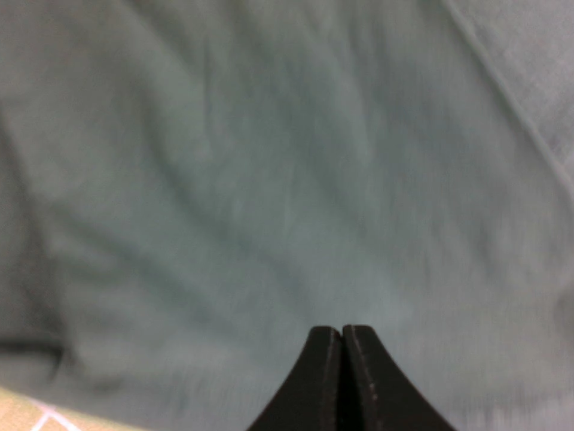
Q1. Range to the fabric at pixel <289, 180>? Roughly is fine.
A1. I'd say 10 inches.

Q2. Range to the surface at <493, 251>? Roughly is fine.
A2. I'd say 9 inches.

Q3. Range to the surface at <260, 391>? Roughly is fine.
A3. I'd say 9 inches.

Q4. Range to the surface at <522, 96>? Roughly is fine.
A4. I'd say 10 inches.

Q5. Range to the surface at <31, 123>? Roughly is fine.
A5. I'd say 10 inches.

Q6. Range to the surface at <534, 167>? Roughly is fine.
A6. I'd say 10 inches.

